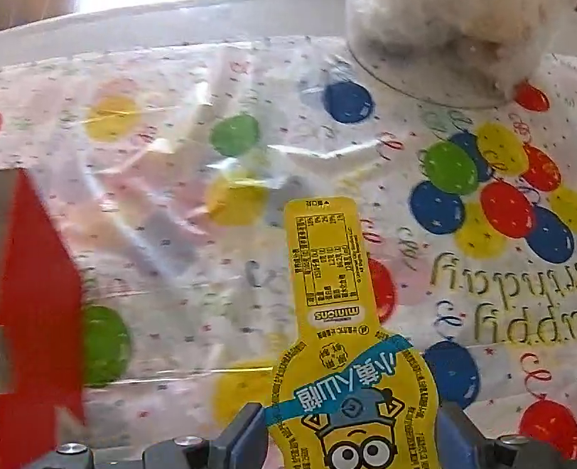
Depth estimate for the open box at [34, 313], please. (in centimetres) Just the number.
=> 22.9
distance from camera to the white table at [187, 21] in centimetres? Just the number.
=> 50.1
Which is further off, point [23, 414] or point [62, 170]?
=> point [62, 170]
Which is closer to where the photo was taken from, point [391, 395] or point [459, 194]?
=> point [391, 395]
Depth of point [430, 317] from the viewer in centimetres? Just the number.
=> 31.7
